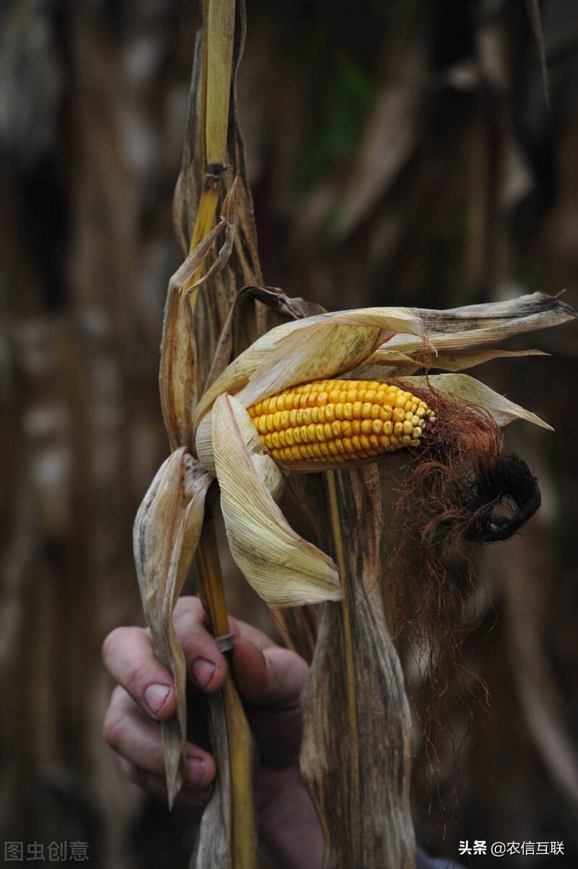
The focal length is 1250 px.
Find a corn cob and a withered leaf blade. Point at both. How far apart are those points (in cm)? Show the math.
Corn cob: pixel (340, 421), depth ≈ 57.4 cm
Withered leaf blade: pixel (166, 581), depth ≈ 64.1 cm
Difference in the image plane ≈ 11.8 cm
Depth difference = 64.1 − 57.4 = 6.7 cm
Total distance = √(difference in the image plane² + depth difference²) = √(11.8² + 6.7²) = 13.6 cm
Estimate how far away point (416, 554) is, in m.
0.620
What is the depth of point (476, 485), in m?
0.580
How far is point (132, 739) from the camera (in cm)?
73.1
